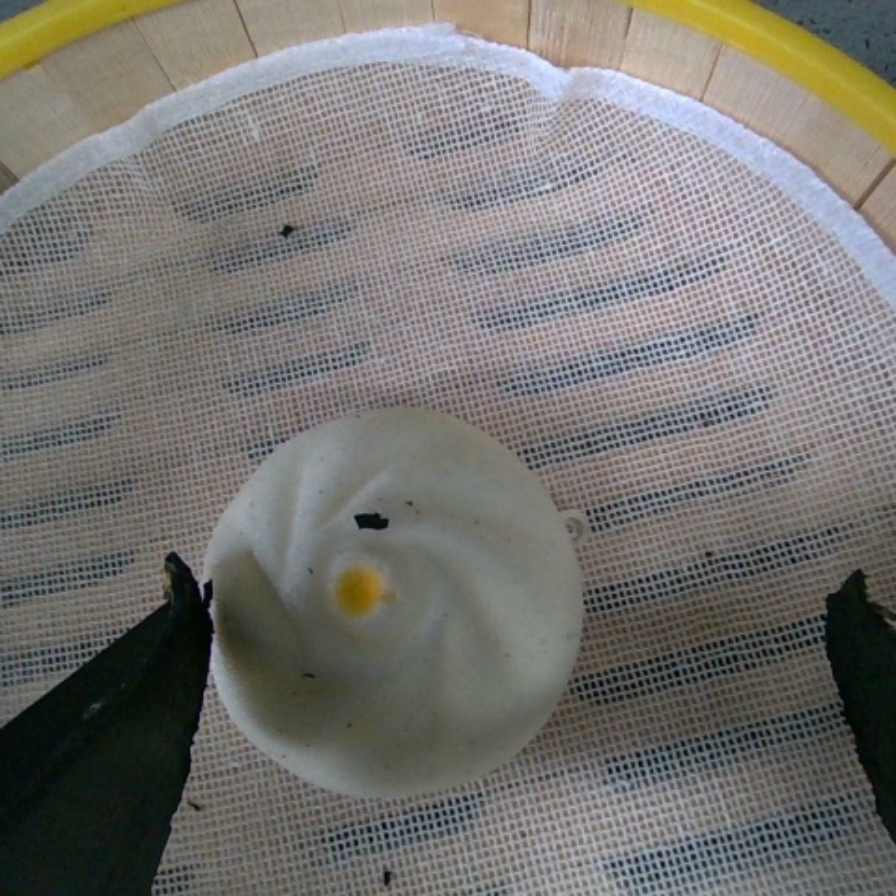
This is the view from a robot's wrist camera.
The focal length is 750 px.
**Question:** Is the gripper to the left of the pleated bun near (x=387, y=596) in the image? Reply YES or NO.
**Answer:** NO.

